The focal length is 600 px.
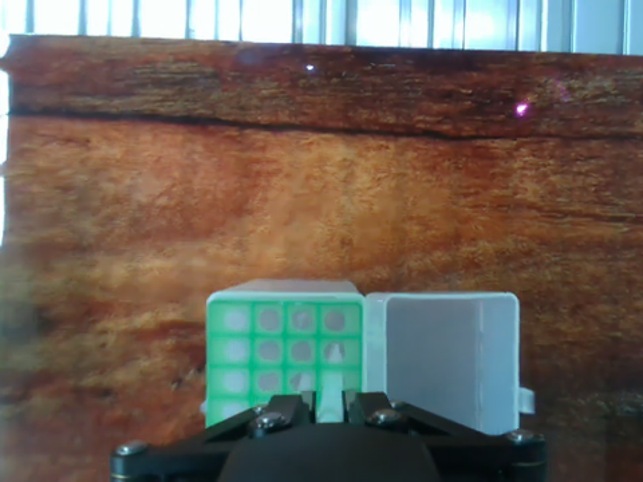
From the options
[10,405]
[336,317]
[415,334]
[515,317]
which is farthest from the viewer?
[10,405]

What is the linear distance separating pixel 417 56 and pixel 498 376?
23.7 cm

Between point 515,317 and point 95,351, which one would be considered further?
point 95,351

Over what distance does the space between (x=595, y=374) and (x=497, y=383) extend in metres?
0.113

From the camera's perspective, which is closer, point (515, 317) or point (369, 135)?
point (515, 317)

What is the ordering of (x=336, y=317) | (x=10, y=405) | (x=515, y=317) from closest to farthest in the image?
(x=336, y=317) → (x=515, y=317) → (x=10, y=405)

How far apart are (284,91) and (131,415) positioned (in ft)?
0.890

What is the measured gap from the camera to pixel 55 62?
45.9 centimetres

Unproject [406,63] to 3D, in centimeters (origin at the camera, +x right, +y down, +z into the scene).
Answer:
(6.4, -13.3, 45.0)

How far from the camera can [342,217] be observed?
456mm

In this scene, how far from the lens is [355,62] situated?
0.451 meters

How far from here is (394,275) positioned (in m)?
0.456

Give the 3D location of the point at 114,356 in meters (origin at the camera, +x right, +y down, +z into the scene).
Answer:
(-0.157, 0.088, 0.466)

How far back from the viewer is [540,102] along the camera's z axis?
0.447m

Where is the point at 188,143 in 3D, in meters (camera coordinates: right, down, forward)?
(-0.100, -0.073, 0.458)

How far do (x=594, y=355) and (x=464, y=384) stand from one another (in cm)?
10.5

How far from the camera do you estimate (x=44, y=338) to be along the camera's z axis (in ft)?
1.533

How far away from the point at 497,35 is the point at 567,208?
139 millimetres

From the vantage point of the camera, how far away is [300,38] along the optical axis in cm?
45.3

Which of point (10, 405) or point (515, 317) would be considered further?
point (10, 405)

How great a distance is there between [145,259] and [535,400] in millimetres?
313

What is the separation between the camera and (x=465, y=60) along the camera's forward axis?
17.64 inches

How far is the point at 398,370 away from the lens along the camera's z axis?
17.41 inches
